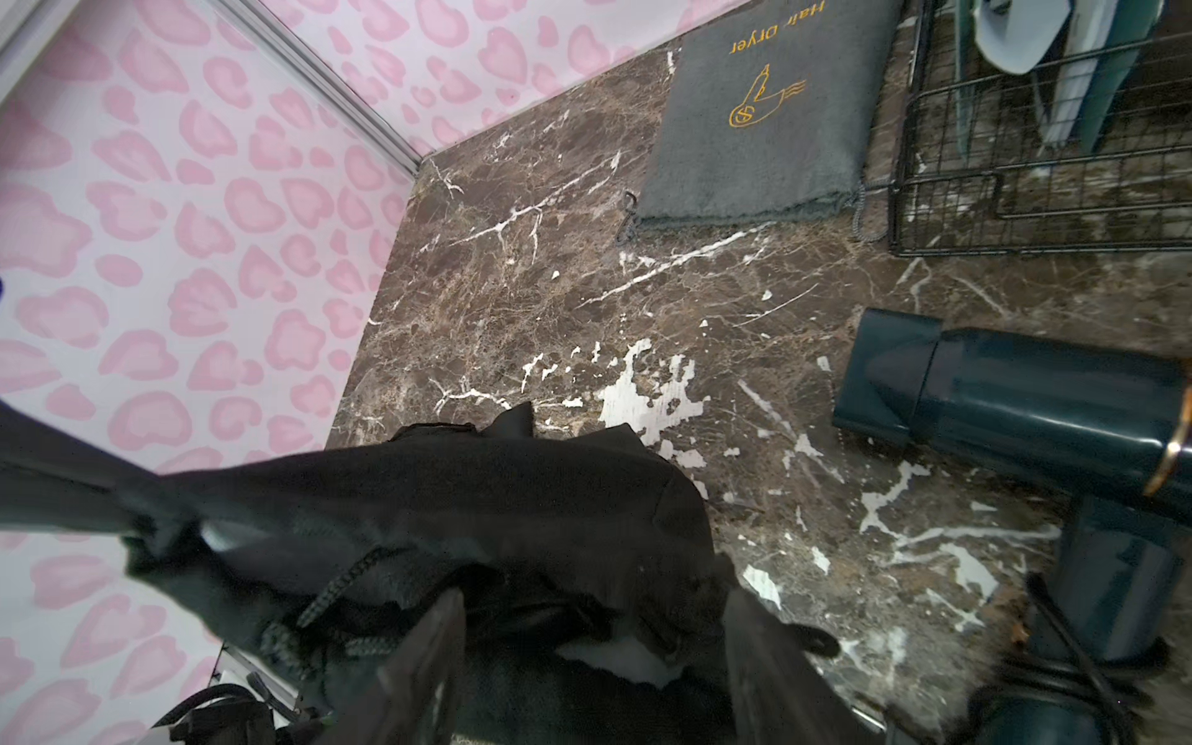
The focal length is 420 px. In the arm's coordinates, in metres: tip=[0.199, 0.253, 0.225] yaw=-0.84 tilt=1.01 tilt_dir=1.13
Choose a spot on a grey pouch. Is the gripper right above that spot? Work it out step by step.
Grey pouch: at (761, 117)
Spot straight below the gripper: (776, 593)
Error right in the image ≈ 0.050 m, after correcting for the viewing angle (in raw pixels, the point is left of the landing spot)
Error up in the image ≈ 0.367 m
Image right, in the arm's axes = (cos(yaw), sin(yaw)) = (cos(-0.84), sin(-0.84)) = (0.667, -0.745)
Image up, in the arm's axes = (-sin(yaw), cos(yaw)) = (0.745, 0.667)
Move = error right × image right + error up × image up = 0.050 × (0.667, -0.745) + 0.367 × (0.745, 0.667) = (0.307, 0.208) m
Target = tip + move = (0.199, 0.253) + (0.307, 0.208) = (0.506, 0.461) m
Length of the move = √(0.307² + 0.208²) = 0.371 m
Lined up (within 0.02 m)? 0.371 ≥ 0.02, so no
